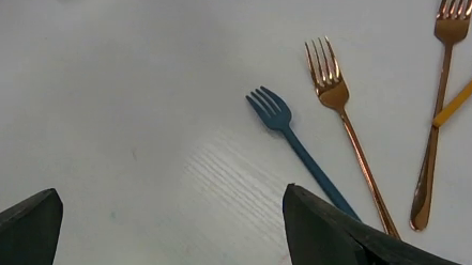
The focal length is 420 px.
Operator: The copper handle seen at column 387, row 220 — left of the gripper or not?
Options: Yes | No
Robot: No
Operator: In the photo, does the copper fork seen at column 328, row 80 appear to the left of the hand?
Options: Yes | No
Robot: No
Operator: The copper fork seen at column 328, row 80: still ahead of the fingertips after they advance 30 centimetres in the direction they face?
Options: Yes | No
Robot: No
Operator: How far forward until the jaws are level with the copper handle seen at column 387, row 220?
Options: 6.4 centimetres | 4.5 centimetres
Robot: 6.4 centimetres
